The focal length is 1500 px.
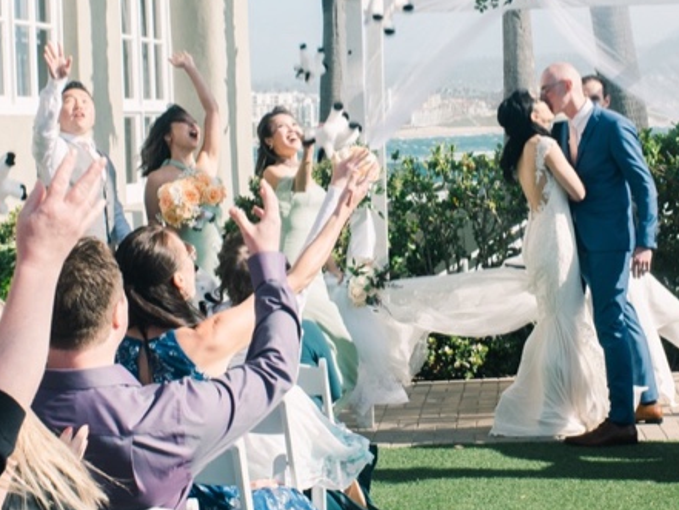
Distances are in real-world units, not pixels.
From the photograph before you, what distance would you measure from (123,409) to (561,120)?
5322 millimetres

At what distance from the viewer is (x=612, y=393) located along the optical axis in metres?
8.26

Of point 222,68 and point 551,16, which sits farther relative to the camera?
point 222,68

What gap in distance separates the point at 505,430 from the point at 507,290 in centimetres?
104

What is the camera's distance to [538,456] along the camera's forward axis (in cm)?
801

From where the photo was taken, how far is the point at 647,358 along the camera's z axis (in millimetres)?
8522

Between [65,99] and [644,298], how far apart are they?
3.68 m

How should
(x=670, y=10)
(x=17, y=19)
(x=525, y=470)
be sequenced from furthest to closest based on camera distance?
1. (x=17, y=19)
2. (x=670, y=10)
3. (x=525, y=470)

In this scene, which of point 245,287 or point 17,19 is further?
point 17,19

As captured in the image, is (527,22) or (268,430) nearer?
(268,430)

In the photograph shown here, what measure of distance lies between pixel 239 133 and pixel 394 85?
22.6 ft

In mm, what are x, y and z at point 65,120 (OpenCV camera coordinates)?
(-1388, -685, 7723)

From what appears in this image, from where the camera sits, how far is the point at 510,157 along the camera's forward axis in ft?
28.0

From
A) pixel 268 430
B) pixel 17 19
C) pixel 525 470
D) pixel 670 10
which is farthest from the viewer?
pixel 17 19

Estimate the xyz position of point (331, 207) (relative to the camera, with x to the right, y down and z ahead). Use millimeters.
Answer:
(-20, -133, 4179)

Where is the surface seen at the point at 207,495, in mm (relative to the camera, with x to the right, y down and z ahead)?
(-390, 711, 4604)

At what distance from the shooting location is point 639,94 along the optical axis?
9533 mm

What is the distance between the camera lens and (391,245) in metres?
10.7

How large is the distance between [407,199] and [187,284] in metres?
6.24

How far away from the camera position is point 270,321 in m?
3.63

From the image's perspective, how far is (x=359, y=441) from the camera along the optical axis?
583 cm

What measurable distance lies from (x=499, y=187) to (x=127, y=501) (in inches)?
283

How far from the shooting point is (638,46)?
31.2ft
